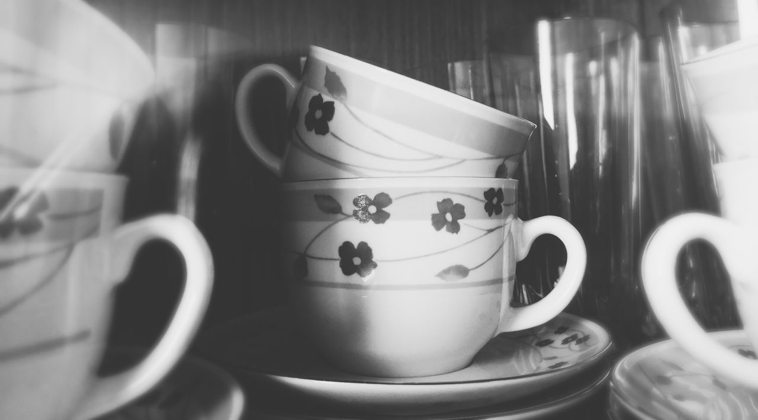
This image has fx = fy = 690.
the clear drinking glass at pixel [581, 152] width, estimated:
5 centimeters.
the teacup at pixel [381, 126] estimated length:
10 centimeters.
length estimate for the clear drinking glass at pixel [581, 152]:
15 centimeters.
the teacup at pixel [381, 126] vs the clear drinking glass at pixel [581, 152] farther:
The clear drinking glass.
